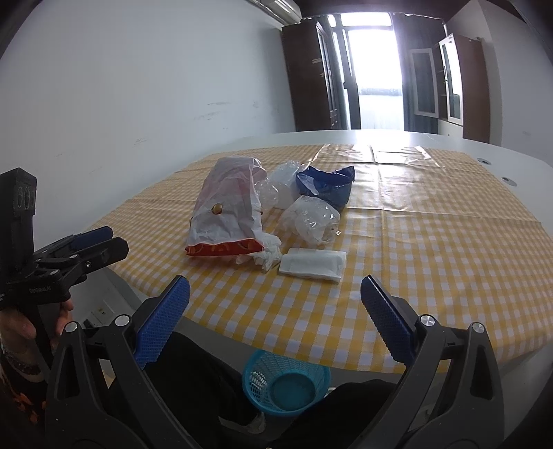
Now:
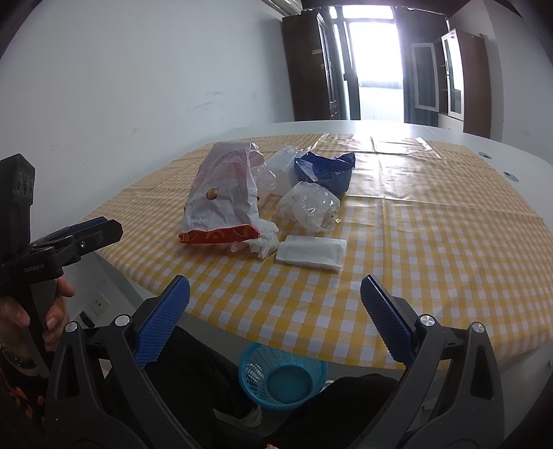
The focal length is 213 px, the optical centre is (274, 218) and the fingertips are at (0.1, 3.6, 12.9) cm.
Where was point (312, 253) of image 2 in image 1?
[313, 265]
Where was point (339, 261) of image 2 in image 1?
[339, 272]
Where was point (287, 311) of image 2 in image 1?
[290, 320]
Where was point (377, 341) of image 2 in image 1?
[375, 346]
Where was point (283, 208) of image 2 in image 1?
[285, 222]
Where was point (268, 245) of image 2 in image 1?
[271, 257]
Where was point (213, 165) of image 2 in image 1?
[218, 181]
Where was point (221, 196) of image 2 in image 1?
[226, 211]
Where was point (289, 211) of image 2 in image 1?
[291, 225]
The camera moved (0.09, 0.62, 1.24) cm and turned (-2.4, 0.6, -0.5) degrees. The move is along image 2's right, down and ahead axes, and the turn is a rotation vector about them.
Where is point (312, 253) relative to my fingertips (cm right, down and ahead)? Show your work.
Match in image 1: (313, 265)
Lens distortion: small
Without the rotation = (313, 265) rotated by (2.4, -0.6, 0.5) degrees = (310, 256)
Parallax in y = 256 − 253 = 3 px, too small to triangulate
Estimated depth ≈ 22.7 cm
Right of the camera = (x − centre x) × depth / focal length = (312 − 274) × 22.7 / 213 = 4.0 cm
Down from the camera = (y − centre y) × depth / focal length = (253 − 218) × 22.7 / 213 = 3.7 cm
From the fingertips = (right, down, depth) − fingertips = (4.0, 3.7, 22.7) − (0.1, 3.6, 12.9) = (3.9, 0.1, 9.8) cm
Would closing now pinch that exact spot? no
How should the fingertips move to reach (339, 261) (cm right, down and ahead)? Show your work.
Match in image 1: (339, 272)
Lens distortion: small
Without the rotation = (339, 272) rotated by (2.4, -0.6, 0.5) degrees = (336, 263)
Parallax in x = 336 − 339 = -3 px, too small to triangulate
Estimated depth ≈ 21.3 cm
Right of the camera ≈ 6.8 cm
Down from the camera ≈ 4.5 cm
From the fingertips = (right, down, depth) − fingertips = (6.8, 4.5, 21.3) − (0.1, 3.6, 12.9) = (6.7, 0.9, 8.4) cm
Would closing now pinch that exact spot? no
